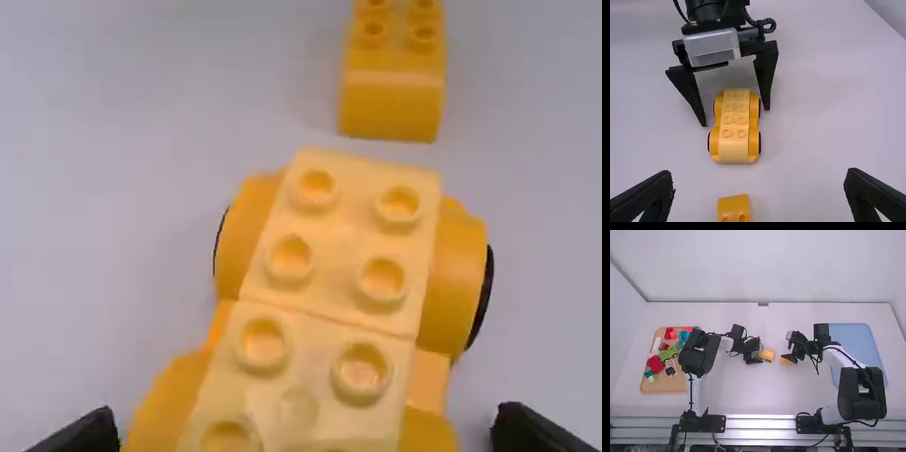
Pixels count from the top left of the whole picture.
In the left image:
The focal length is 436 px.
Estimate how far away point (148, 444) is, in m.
0.070
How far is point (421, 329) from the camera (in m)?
0.086
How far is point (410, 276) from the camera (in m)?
0.076
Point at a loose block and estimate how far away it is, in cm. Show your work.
Pixel: (392, 106)
Endpoints: (344, 65), (445, 72)
Apparent span = √((445 - 344)² + (72 - 65)²) = 101 px
Physical span ≈ 3.1 cm
Depth = focal length · physical span / apparent span = 436 · 3.1 / 101 = 13.4 cm
